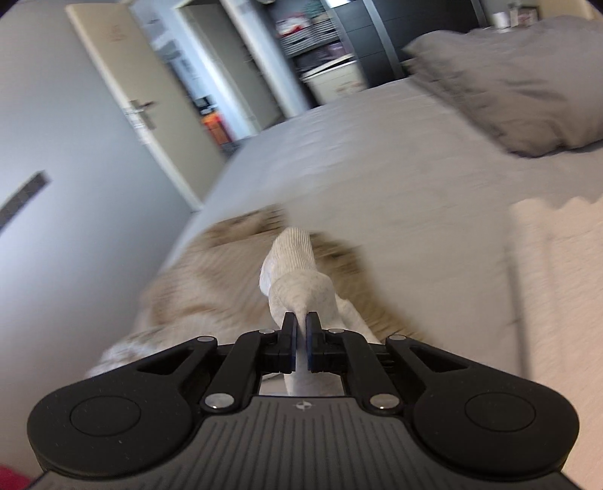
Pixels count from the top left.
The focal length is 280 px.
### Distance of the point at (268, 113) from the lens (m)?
The point at (268, 113) sits about 3.37 m away.

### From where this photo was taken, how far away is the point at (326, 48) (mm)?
Close to 1883 mm.

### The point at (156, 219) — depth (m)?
It's about 1.60 m away.

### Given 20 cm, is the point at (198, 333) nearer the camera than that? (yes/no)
No.

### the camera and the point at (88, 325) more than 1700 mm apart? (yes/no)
No.

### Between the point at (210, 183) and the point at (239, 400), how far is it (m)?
I'd say 2.21 m.

